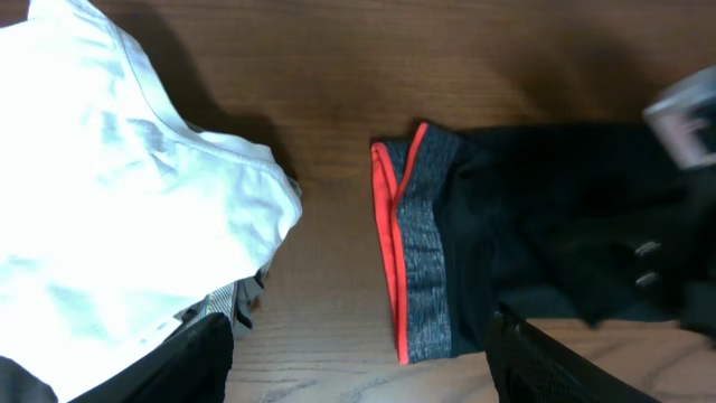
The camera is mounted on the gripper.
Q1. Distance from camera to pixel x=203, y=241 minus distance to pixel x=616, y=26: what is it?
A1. -6.9 in.

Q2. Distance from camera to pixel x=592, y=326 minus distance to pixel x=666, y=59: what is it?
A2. -2.3 in.

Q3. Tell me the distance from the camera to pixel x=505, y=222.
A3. 14.0 in.

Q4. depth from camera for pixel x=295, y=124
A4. 14.6 in.

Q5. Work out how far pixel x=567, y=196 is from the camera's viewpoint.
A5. 14.6 in.

